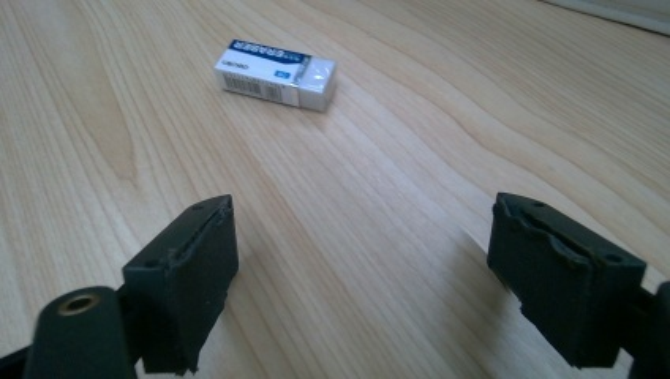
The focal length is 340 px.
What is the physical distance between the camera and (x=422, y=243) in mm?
106

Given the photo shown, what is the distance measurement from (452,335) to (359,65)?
0.106m

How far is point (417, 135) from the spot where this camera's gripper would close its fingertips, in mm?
37

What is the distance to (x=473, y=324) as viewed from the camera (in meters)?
0.095

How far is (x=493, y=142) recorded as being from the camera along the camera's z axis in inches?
4.87

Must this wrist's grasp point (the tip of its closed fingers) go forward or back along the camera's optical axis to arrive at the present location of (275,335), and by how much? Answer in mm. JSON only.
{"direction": "back", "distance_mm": 19}

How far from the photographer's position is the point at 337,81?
0.138m

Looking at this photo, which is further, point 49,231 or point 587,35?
point 587,35

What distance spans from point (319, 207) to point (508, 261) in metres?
0.056

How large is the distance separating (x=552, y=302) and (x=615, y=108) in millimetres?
108

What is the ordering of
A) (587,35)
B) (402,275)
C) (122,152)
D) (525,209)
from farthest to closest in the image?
(587,35) > (122,152) > (402,275) > (525,209)

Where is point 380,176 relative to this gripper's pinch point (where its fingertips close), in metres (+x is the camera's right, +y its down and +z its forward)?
(0.007, -0.011, 0.005)

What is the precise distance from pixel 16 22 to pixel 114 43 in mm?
50

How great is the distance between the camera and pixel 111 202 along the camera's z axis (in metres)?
0.112

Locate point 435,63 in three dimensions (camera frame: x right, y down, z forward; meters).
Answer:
(0.042, -0.052, 0.143)

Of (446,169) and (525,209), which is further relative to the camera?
(446,169)

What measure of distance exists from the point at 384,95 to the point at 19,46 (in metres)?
0.159

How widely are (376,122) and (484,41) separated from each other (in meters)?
0.068

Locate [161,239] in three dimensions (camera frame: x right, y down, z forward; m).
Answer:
(-0.034, 0.010, 0.067)

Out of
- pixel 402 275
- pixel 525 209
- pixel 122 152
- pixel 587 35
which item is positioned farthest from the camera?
pixel 587 35

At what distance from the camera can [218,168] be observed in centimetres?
11.9

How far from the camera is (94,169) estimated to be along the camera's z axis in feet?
0.389

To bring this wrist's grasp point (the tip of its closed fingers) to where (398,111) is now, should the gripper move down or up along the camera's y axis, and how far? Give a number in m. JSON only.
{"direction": "up", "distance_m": 0.036}

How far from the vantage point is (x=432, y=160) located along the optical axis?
4.74 inches

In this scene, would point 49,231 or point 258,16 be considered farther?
point 258,16

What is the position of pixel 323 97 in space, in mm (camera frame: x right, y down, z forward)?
(-4, -33, 123)

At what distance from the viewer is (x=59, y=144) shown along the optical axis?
0.124 m
